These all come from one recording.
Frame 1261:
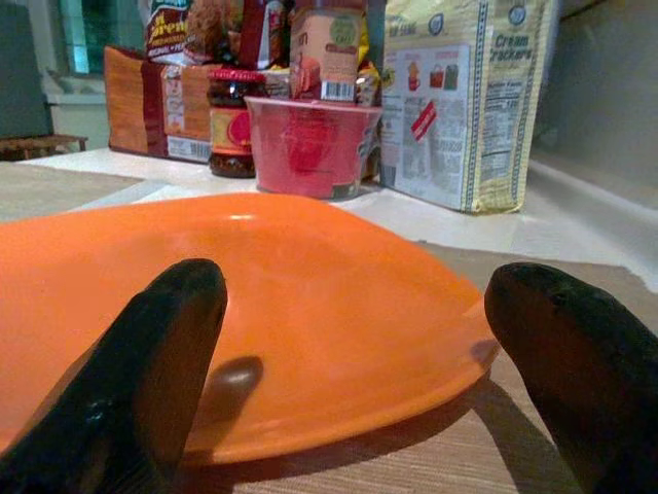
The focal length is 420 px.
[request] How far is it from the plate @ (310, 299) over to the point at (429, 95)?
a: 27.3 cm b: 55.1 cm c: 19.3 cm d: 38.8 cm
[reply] a
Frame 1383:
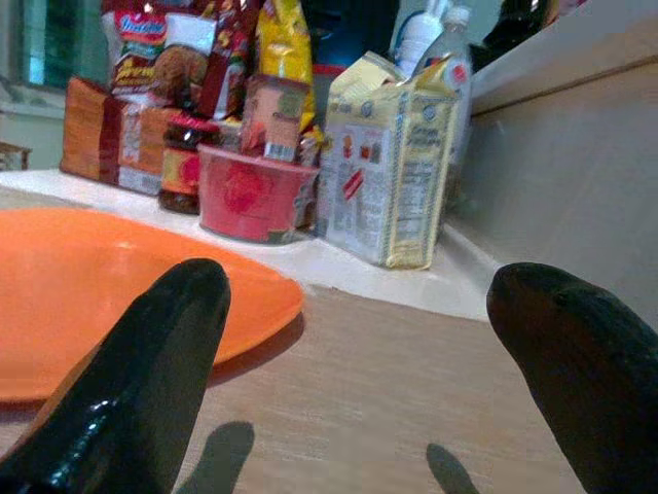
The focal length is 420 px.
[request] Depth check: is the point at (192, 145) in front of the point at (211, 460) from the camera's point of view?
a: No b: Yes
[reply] a
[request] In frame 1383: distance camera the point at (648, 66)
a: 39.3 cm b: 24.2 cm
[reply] b
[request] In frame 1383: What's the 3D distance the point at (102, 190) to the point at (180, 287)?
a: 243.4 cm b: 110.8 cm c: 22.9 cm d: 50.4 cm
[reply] d
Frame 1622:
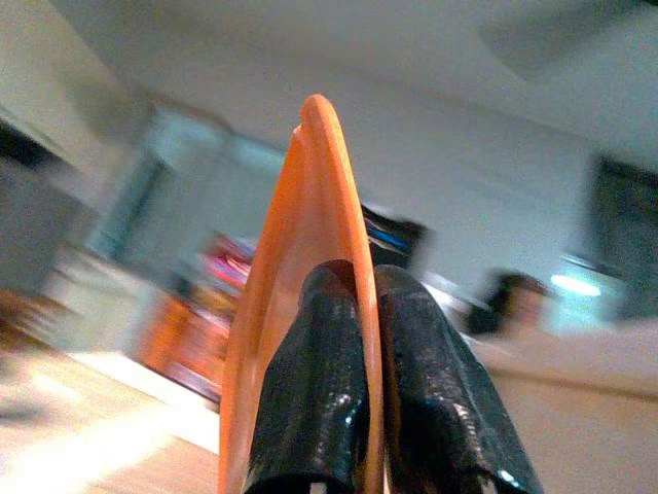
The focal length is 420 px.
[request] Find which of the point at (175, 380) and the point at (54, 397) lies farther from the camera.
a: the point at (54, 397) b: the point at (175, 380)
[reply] b
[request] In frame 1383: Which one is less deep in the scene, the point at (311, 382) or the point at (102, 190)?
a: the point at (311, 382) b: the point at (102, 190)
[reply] a
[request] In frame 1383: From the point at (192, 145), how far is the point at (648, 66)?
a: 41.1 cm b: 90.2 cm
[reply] a
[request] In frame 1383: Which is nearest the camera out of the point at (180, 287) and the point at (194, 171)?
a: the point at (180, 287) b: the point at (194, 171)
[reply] a
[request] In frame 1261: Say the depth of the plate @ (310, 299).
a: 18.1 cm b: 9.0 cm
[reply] a
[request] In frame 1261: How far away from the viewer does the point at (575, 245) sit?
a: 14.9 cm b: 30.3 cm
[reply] b
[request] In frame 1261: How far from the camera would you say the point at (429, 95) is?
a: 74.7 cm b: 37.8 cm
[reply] b
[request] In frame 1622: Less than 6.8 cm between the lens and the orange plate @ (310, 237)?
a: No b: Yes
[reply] a
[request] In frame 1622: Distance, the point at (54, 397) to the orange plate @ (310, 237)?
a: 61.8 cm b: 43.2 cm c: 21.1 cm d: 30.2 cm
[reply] b
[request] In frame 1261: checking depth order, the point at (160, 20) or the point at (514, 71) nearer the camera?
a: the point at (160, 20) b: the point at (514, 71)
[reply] b
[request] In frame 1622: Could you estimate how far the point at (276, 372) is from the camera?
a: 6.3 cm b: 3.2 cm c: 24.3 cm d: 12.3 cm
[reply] a
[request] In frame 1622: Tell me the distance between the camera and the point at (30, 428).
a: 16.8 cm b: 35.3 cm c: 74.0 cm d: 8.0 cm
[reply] b
